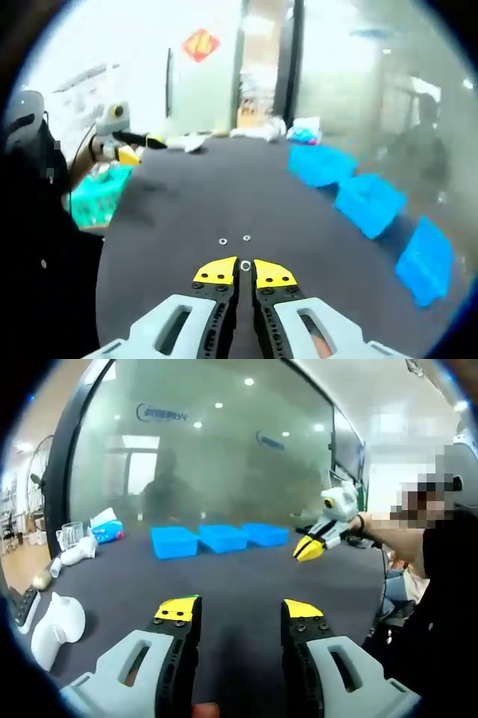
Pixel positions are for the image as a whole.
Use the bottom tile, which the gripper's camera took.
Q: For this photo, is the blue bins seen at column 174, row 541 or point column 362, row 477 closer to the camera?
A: The blue bins seen at column 174, row 541.
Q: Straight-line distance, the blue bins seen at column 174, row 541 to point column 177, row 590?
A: 154 millimetres.
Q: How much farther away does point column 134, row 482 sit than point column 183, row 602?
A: 406 millimetres.
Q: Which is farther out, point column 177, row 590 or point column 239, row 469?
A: Point column 239, row 469.
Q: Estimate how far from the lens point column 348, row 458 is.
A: 768 millimetres.
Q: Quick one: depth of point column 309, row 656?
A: 48 millimetres.
